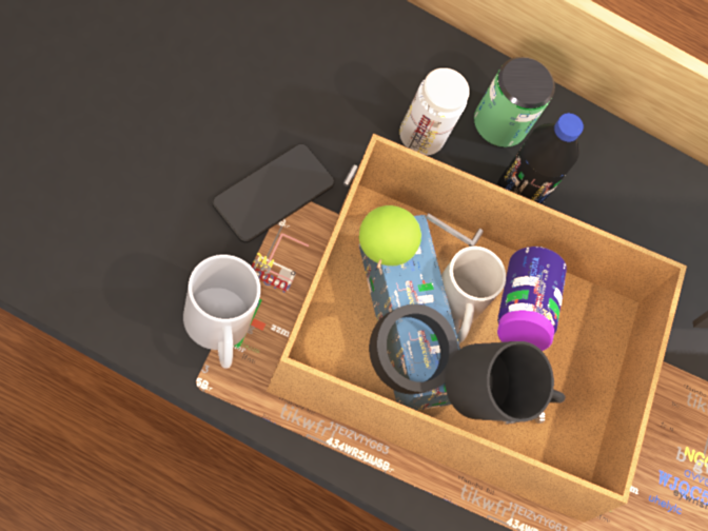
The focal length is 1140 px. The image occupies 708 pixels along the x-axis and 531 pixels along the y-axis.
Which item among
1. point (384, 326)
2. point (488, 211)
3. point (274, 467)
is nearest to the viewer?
point (384, 326)

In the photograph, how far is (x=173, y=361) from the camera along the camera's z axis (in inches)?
51.36

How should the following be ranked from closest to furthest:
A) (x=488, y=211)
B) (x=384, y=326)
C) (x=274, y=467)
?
(x=384, y=326) < (x=488, y=211) < (x=274, y=467)

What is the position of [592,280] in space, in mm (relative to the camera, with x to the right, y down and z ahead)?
(301, 19, 1439)

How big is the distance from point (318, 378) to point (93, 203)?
36.5 centimetres

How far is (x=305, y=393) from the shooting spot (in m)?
1.269

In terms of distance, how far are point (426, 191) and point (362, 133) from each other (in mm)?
135

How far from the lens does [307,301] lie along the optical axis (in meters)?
1.233

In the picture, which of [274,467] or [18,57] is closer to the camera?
[18,57]

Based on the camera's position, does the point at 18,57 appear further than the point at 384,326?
Yes

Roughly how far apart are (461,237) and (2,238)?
53.5 cm

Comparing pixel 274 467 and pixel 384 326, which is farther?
pixel 274 467

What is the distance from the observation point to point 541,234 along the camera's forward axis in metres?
1.384

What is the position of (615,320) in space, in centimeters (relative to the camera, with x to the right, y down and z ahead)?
(32.8, 6.9, 143.1)

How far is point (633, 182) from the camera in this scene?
152.0 cm

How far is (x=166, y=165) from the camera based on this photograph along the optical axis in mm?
1395

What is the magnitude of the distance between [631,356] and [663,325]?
81 mm

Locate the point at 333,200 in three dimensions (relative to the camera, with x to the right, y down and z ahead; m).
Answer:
(-0.026, -0.081, 1.422)

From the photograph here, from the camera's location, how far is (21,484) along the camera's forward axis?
82.37 inches

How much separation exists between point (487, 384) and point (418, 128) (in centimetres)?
38.1

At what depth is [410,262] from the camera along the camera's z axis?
4.344ft

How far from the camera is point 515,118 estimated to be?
4.684 ft

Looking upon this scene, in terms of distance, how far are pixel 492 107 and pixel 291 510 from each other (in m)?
1.031
